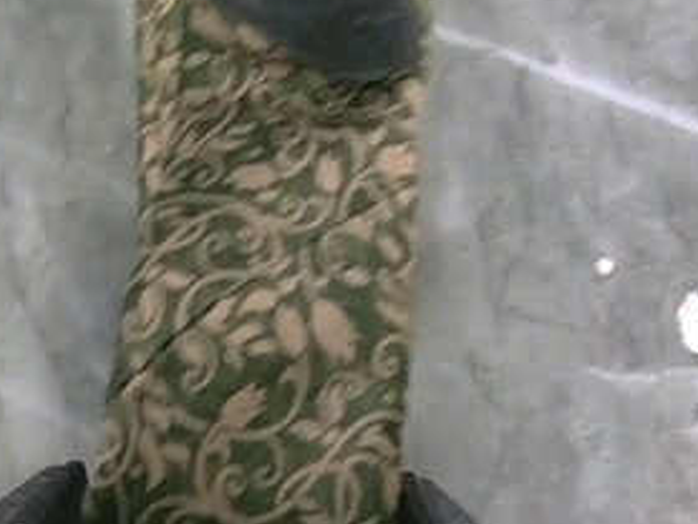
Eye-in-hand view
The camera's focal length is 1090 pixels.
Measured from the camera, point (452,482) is 6.2 inches away.
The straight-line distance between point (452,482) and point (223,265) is 2.0 inches.
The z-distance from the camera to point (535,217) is 6.4 inches.
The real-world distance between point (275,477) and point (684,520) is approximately 2.5 inches.
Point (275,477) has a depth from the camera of 5.0 inches.
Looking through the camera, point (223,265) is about 5.3 inches away.
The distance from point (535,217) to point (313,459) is 2.2 inches.
